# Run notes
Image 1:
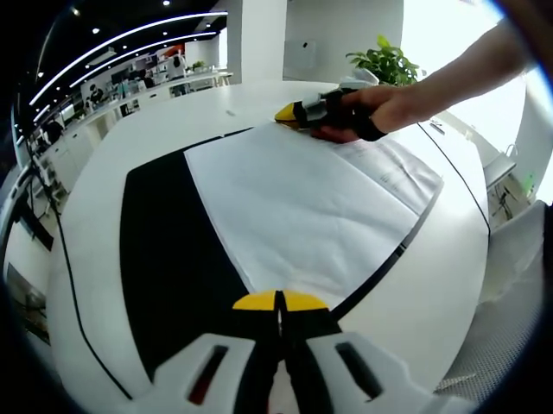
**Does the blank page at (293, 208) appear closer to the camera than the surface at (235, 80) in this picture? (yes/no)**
yes

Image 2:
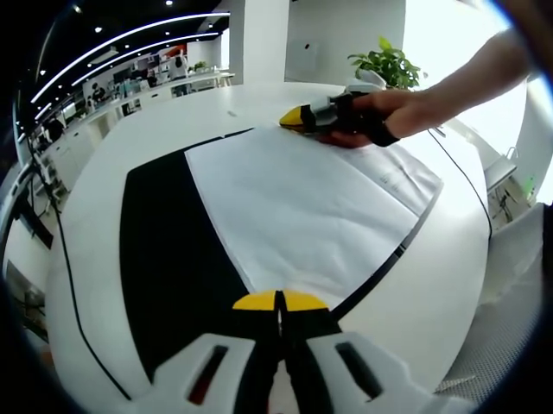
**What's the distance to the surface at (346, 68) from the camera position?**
I'd estimate 78.6 inches.

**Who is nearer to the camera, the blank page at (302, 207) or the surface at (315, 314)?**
The closer one is the surface at (315, 314).

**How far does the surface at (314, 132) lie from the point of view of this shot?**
Maybe 11.4 inches.

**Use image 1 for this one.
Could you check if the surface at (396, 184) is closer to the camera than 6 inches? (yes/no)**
no

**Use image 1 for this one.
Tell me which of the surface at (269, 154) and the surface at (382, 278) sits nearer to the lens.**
Going with the surface at (382, 278).

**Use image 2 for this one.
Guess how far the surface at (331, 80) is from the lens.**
The surface at (331, 80) sits about 91.5 inches away.

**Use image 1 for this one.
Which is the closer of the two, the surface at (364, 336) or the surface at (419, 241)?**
The surface at (364, 336) sits closer.

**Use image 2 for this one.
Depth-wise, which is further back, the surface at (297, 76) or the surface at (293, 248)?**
Farther: the surface at (297, 76)

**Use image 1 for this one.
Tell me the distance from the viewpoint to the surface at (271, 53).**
80.7 inches from the camera.

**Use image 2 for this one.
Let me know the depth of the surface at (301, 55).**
I'd estimate 94.6 inches.

